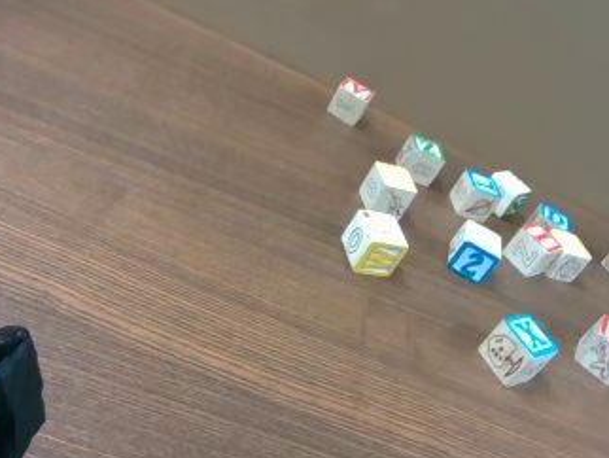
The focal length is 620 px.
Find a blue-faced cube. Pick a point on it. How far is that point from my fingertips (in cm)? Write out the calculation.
Where the fingertips would meet: pixel (335, 358), depth ≈ 9.5 cm
Blue-faced cube: pixel (519, 347), depth ≈ 37.3 cm
Forward = object depth - fingertip depth = 37.3 - 9.5 = 27.8 cm
Right of the fingertips ≈ 10.9 cm
Down from the fingertips ≈ 9.2 cm
Total distance = sqrt(forward^2 + right^2 + down^2) = sqrt(27.8^2 + 10.9^2 + 9.2^2) = 31.2 cm
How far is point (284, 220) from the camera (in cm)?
41.3
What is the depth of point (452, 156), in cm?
63.2
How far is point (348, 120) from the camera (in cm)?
57.9
